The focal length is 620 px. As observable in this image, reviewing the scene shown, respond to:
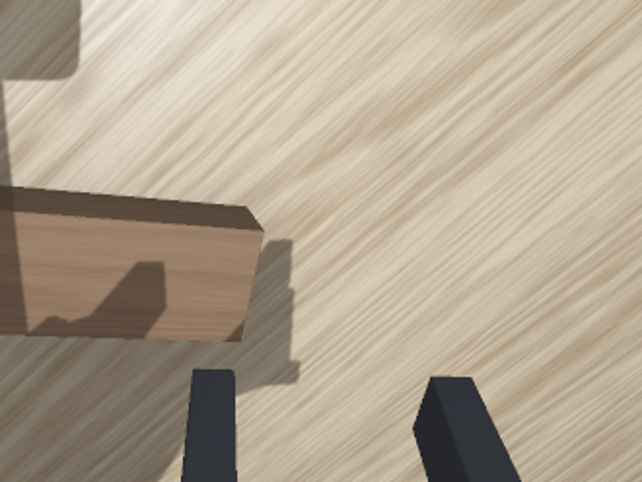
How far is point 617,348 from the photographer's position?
0.362m

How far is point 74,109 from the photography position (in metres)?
0.209

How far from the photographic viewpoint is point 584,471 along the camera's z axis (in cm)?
40.1

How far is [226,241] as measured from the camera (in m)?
0.222

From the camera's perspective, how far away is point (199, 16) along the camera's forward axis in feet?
0.699

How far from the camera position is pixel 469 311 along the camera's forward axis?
12.38 inches
